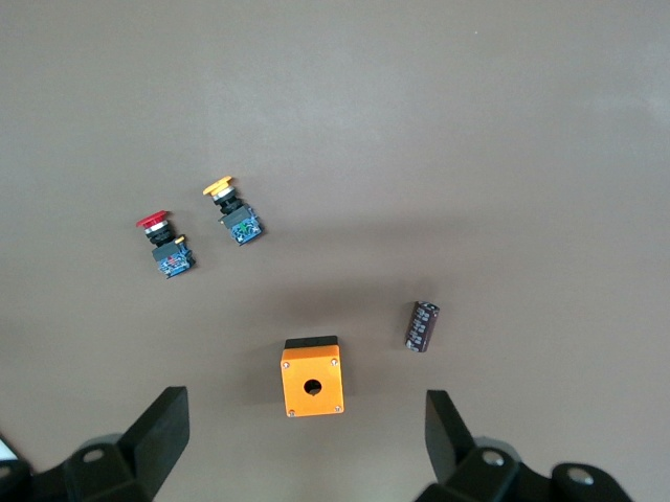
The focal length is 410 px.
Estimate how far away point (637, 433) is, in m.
0.599
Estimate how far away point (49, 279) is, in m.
0.520
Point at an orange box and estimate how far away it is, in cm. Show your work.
Position in the image: (310, 360)
Opposite edges: (308, 337), (315, 414)
Size in the image = √((315 − 308)² + (414 − 337)²) = 77 px
True size ≈ 9.7 cm
Distance from the camera = focal length × true size / size in the image = 410 × 9.7 / 77 = 51.6 cm
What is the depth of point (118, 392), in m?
0.558
